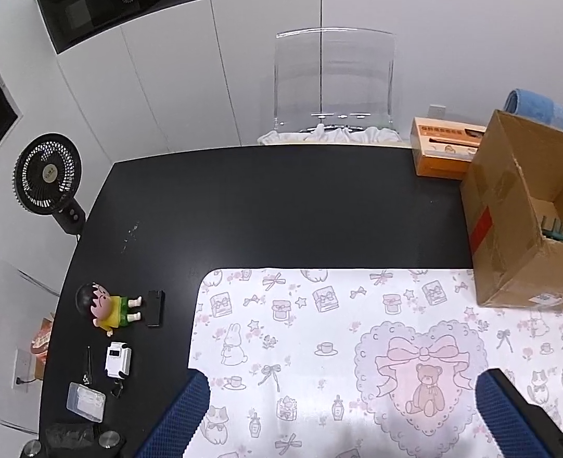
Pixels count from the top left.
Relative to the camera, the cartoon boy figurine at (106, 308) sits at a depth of 50.5 cm.
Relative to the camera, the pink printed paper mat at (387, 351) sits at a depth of 45.6 cm.
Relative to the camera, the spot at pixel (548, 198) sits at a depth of 56.0 cm.
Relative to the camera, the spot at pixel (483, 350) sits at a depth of 42.5 cm.
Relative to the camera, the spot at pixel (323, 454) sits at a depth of 38.1 cm.
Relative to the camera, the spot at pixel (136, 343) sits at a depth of 52.4 cm.
